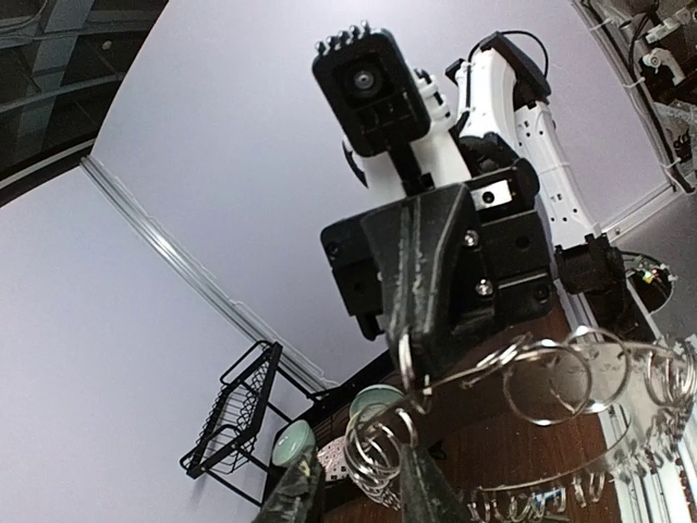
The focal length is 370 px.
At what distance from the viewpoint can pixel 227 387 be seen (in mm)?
775

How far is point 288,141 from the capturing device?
67.5 centimetres

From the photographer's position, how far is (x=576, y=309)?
1.762 feet

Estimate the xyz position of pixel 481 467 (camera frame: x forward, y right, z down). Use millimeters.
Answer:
(453, 175, 279)

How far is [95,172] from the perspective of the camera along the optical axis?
785 mm

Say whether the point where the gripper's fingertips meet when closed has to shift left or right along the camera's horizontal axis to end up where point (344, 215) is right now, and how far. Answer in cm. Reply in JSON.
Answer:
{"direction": "left", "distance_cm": 3.0}

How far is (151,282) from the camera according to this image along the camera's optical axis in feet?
2.675

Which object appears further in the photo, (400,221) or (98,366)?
(98,366)

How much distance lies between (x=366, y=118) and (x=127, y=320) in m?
0.799

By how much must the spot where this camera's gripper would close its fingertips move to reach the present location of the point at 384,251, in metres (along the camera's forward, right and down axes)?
(0.032, 0.008, -0.060)

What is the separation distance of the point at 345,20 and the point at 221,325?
0.767 meters

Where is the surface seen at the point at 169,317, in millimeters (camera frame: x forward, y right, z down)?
(804, -460, 110)

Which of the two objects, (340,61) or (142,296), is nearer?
(340,61)

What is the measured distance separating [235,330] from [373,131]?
88.9 cm

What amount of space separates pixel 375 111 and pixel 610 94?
605 mm

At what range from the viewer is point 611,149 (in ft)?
1.747

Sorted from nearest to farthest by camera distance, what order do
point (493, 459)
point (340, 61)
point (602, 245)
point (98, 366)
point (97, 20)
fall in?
point (340, 61) < point (602, 245) < point (493, 459) < point (98, 366) < point (97, 20)

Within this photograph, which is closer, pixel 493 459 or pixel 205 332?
pixel 493 459

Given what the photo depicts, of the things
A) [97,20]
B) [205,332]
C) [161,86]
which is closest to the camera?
[161,86]

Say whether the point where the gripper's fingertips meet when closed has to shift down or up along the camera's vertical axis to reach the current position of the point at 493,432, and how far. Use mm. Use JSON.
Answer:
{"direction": "down", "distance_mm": 187}

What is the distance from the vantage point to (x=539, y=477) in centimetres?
37.3

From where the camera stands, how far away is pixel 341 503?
0.556 metres

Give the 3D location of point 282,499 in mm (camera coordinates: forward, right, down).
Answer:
(65, -16, 47)

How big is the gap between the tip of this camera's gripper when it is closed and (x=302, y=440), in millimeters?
681

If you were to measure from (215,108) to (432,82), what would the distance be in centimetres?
65.9

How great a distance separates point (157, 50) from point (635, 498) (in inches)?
42.47

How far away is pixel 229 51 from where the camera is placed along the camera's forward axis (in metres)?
0.593
